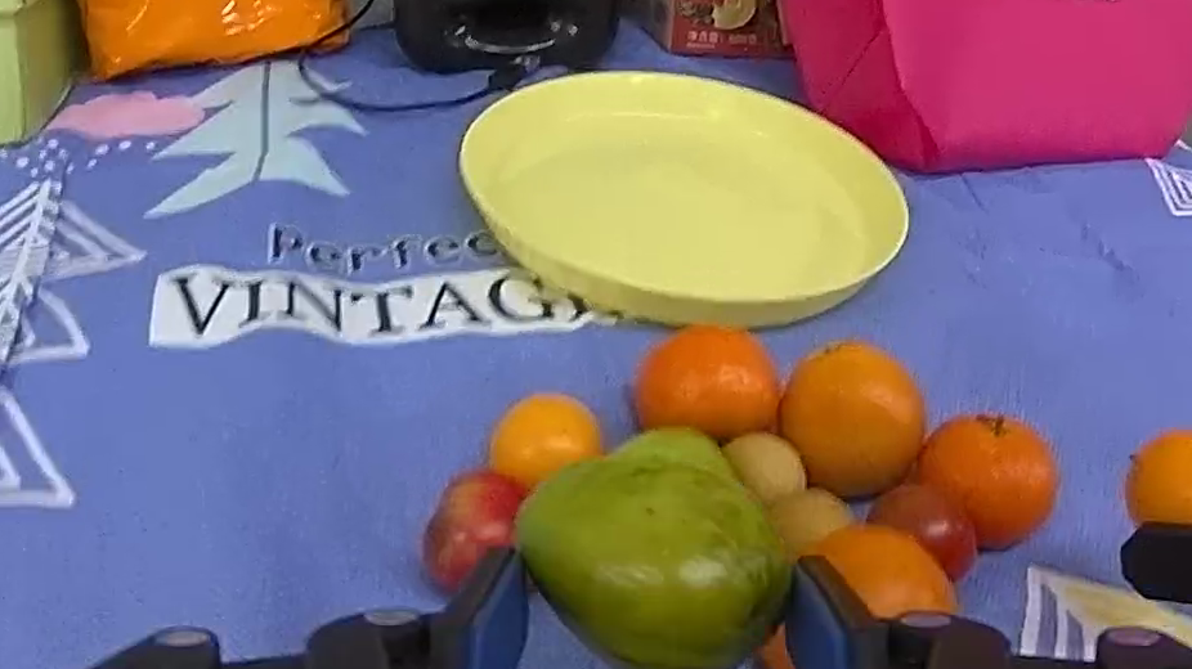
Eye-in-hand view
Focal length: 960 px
toward the small orange @ (852, 413), the camera-relative depth direction for the green oval fruit @ (667, 570): farther
For the small orange @ (852, 413) to be centred across the width of the image, it must move to the left.
Vertical direction in the photo, the yellow plate @ (667, 198) to the green oval fruit @ (667, 570): down.
